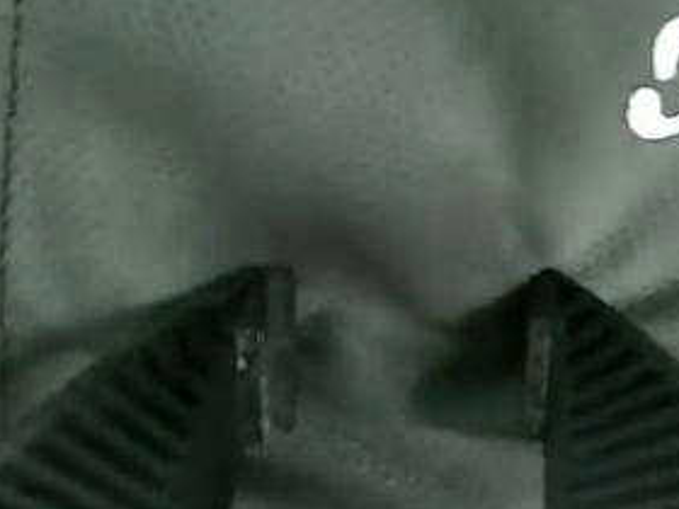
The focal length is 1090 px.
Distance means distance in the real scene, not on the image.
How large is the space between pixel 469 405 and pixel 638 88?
0.041 m

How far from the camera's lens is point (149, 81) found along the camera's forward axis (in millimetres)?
104

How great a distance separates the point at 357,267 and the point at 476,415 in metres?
0.022

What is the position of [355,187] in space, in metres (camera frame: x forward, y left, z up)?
(0.117, -0.002, 0.007)

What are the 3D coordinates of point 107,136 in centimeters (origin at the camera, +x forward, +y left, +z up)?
(10.8, 2.3, 1.2)

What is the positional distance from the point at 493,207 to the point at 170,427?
0.143 ft

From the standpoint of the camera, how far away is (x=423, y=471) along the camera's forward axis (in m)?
0.132

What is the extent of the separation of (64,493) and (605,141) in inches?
2.55

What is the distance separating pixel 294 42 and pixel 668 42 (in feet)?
0.129

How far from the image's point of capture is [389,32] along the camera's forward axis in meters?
0.104

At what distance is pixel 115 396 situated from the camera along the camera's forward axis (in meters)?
0.101

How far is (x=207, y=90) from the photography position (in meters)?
0.104

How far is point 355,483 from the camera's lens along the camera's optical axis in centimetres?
13.2

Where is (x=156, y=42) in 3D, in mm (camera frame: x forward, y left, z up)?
(101, 17, 20)

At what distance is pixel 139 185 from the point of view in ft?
0.365

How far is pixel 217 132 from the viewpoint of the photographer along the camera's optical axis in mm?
108

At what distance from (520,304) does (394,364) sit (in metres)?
0.017

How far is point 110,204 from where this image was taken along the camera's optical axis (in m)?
0.112
